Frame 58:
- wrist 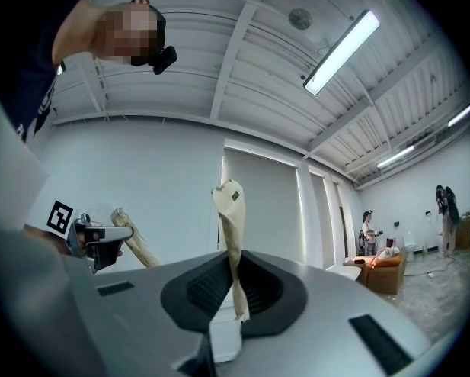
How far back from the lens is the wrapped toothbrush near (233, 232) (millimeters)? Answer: ~91 millimeters
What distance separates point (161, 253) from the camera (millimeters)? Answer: ~954 millimeters
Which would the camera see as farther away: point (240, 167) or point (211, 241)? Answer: point (240, 167)
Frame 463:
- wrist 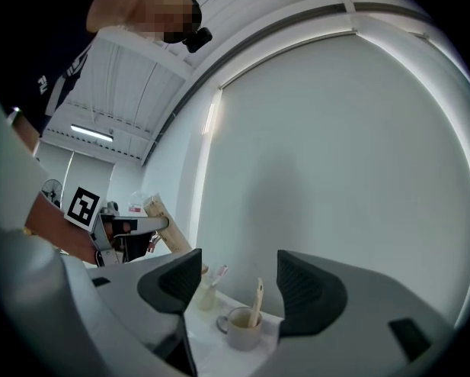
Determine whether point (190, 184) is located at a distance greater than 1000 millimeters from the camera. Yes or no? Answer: no
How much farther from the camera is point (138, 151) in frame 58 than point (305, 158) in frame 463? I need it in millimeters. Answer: 817 millimeters
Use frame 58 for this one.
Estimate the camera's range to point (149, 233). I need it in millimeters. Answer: ~979 millimeters
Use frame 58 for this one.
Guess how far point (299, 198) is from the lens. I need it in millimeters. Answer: ~2026 millimeters
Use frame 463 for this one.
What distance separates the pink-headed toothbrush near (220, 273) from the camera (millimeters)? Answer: ~318 millimeters
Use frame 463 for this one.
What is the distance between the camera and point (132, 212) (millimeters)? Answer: ~1240 millimeters
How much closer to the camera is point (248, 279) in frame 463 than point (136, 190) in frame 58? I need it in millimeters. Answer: 646 millimeters
